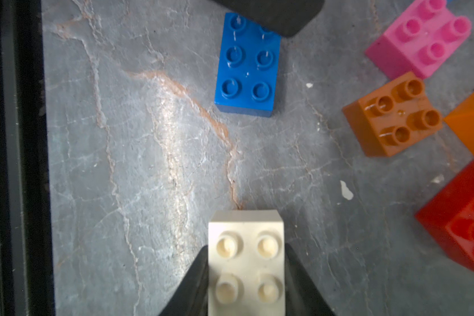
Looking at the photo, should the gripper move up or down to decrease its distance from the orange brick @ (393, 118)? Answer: up
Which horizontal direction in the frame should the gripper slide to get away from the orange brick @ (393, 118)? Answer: left
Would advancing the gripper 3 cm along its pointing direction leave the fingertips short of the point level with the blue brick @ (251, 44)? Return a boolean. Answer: true
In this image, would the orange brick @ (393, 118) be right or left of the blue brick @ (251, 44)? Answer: right
